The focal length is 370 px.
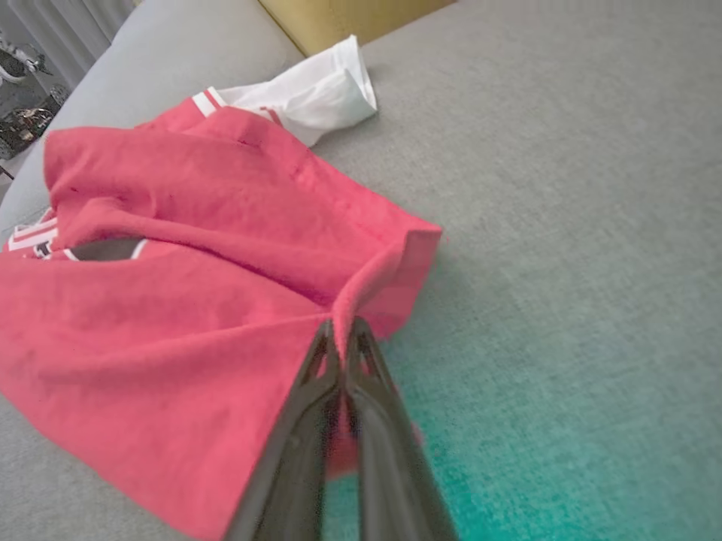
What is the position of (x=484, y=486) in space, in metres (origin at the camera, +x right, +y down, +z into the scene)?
(0.035, 0.060, 0.100)

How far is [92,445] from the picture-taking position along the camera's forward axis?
0.117 meters

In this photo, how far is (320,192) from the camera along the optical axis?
178 millimetres

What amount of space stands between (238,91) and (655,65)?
9.74 inches

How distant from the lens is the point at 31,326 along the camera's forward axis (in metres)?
0.143

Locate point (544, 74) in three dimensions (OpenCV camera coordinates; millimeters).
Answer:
(97, -104, 209)

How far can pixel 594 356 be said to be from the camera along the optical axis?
0.370 ft

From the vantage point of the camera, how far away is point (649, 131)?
0.527 feet

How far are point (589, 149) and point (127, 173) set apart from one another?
20.8 cm

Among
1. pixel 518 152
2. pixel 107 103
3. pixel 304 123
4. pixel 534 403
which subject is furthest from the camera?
pixel 107 103

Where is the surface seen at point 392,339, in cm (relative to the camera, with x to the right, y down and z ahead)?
(1.1, 2.5, 13.3)

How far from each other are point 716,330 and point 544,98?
134mm

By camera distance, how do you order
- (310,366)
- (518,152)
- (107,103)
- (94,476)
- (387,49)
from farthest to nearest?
(107,103)
(387,49)
(518,152)
(94,476)
(310,366)

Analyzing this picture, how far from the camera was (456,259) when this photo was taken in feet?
0.482

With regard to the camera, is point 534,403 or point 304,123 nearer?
point 534,403

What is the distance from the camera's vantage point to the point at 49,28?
106.53 inches

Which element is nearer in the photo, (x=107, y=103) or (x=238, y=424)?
(x=238, y=424)

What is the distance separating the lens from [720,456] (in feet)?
0.296

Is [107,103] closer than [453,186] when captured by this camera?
No

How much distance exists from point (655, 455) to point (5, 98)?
3.686 meters

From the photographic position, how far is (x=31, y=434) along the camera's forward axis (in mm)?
151

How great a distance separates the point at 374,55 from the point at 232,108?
159mm

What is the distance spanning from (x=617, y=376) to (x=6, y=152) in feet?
11.799
